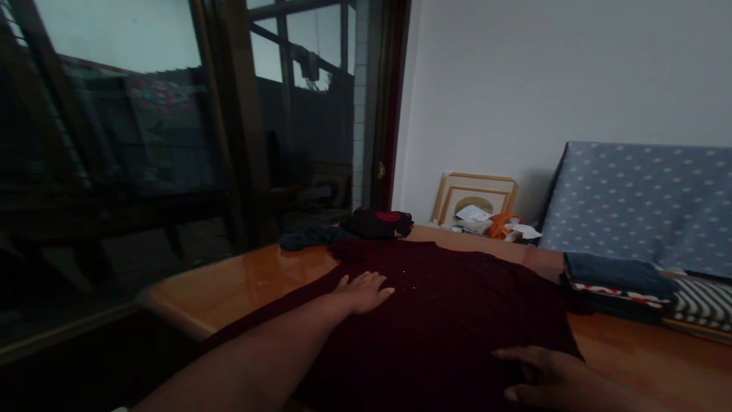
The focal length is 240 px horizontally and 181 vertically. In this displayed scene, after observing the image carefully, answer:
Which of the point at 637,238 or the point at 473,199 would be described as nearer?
the point at 637,238

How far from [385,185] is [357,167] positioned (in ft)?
0.90

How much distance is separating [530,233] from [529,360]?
1.14m

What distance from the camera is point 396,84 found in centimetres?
138.6

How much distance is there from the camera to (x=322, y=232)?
33.01 inches

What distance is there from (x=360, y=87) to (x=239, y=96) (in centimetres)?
96.2

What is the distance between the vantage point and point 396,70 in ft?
4.47

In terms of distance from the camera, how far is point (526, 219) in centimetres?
133.0

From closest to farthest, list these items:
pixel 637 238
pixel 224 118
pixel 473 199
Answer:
pixel 224 118, pixel 637 238, pixel 473 199

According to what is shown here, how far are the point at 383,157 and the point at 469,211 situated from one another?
2.327 feet

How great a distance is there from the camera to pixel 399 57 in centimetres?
133.9

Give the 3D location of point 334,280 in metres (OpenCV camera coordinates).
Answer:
(-0.071, 0.225, 0.560)

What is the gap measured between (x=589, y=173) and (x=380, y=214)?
1.05m

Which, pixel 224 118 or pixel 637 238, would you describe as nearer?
pixel 224 118

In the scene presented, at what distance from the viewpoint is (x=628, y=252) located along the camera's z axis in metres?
1.04

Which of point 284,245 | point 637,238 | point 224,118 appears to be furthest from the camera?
point 637,238

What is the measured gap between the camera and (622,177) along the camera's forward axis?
3.208ft

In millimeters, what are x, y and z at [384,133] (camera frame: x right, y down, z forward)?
(115, -569, 1490)

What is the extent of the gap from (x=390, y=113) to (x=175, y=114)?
1573mm

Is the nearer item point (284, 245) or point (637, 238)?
point (284, 245)

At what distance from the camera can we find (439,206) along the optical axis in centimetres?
170.3

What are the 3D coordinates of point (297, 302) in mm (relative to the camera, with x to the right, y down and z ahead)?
(-129, 246, 479)

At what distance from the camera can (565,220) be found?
1.13m
